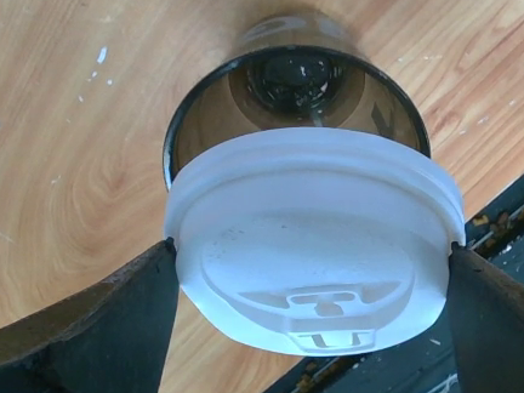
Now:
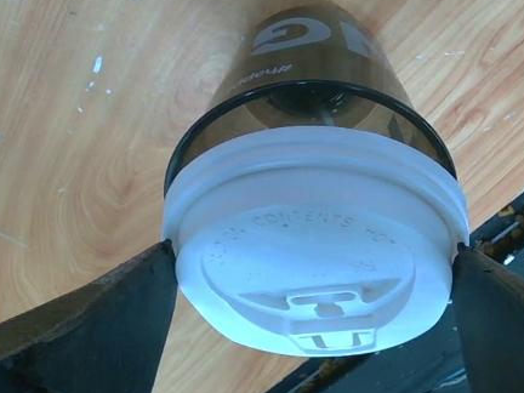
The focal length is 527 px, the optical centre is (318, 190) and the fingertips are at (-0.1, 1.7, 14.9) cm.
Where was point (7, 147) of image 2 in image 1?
[6, 135]
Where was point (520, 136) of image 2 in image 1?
[493, 140]
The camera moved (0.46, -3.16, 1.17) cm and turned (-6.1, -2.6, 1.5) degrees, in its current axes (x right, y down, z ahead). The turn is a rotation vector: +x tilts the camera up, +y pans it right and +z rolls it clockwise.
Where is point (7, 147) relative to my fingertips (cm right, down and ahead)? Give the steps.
Match in image 1: (6, 135)
Lens distortion: small
With the camera's turn undone = (6, 135) rotated by (6.1, 2.6, -1.5) degrees = (31, 87)
Parallax in y = 87 - 147 = -60 px
Pixels from centre = 87 - 190 = -103 px
Depth = (focal length * move down - pixels from centre * move ahead) / parallax = (527 * (-3.16) - (-103) * 1.17) / (-60) = (-1665.32 - (-120.51)) / (-60) = -1544.81 / (-60) = 25.7 cm
Right of the camera: about -15.3 cm
Down from the camera: about -2.1 cm
From the fingertips = (right, down, depth) - fingertips = (-15.3, -2.1, 25.7) - (-0.1, 1.7, 14.9) = (-15.2, -3.8, 10.8) cm
If I closed now, would that point be between the fingertips? no
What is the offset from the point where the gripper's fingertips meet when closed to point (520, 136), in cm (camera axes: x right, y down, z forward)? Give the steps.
Match in image 1: (493, 140)
Lens distortion: small
With the camera's turn undone = (493, 140) rotated by (6.1, 2.6, -1.5) degrees = (521, 76)
Parallax in y = 76 - 136 = -60 px
Pixels from centre = 76 - 190 = -114 px
Depth = (focal length * move down - pixels from centre * move ahead) / parallax = (527 * (-3.16) - (-114) * 1.17) / (-60) = (-1665.32 - (-133.38)) / (-60) = -1531.94 / (-60) = 25.5 cm
Right of the camera = (x - centre x) * depth / focal length = (520 - 318) * 25.5 / 527 = 9.8 cm
Down from the camera = (y - centre y) * depth / focal length = (136 - 190) * 25.5 / 527 = -2.6 cm
From the fingertips = (right, down, depth) - fingertips = (9.8, -2.6, 25.5) - (-0.1, 1.7, 14.9) = (9.9, -4.3, 10.6) cm
If I closed now, would that point be between the fingertips? no
